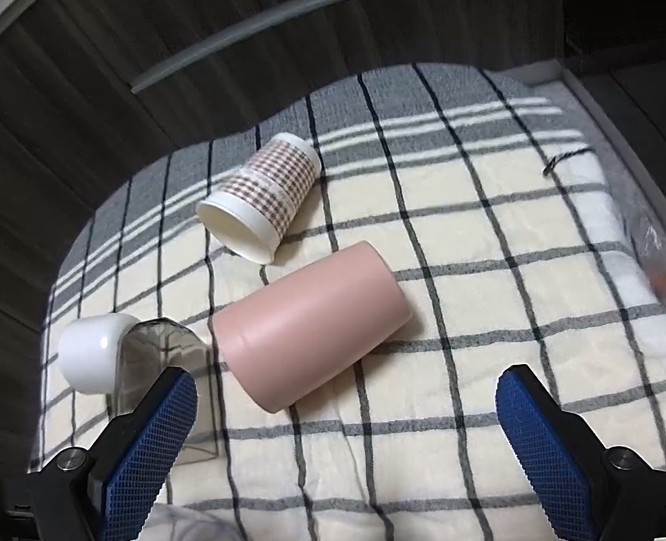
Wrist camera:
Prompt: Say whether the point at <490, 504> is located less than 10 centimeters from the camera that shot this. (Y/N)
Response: N

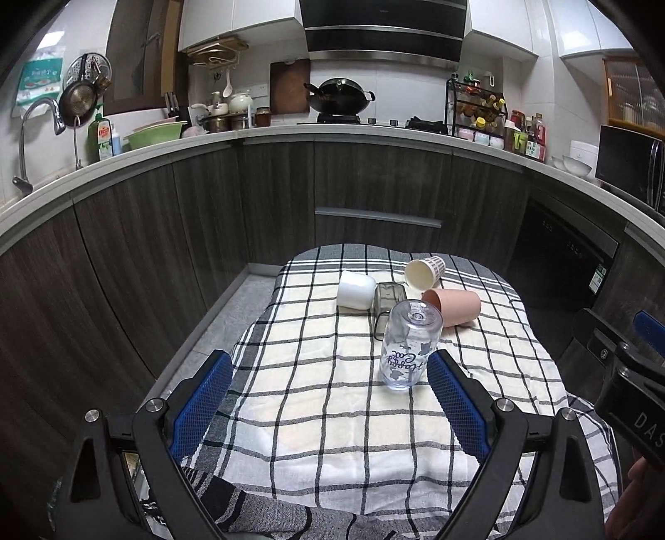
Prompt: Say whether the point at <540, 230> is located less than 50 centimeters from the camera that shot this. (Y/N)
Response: N

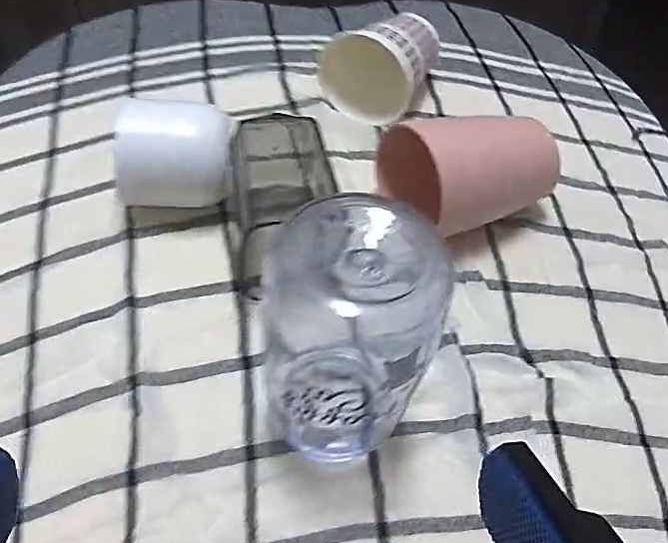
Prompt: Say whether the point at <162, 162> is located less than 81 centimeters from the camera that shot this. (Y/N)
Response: Y

